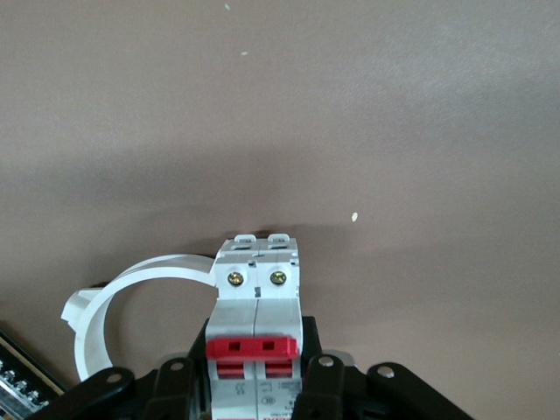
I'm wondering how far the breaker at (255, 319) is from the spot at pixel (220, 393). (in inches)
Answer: 1.2 in.
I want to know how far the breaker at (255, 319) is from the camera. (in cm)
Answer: 13.4 cm.
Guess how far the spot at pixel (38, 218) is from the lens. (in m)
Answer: 0.200 m.
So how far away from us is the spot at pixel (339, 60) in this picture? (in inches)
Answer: 6.9 in.
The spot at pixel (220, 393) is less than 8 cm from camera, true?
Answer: No.
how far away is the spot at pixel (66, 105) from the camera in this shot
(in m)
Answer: 0.184 m.
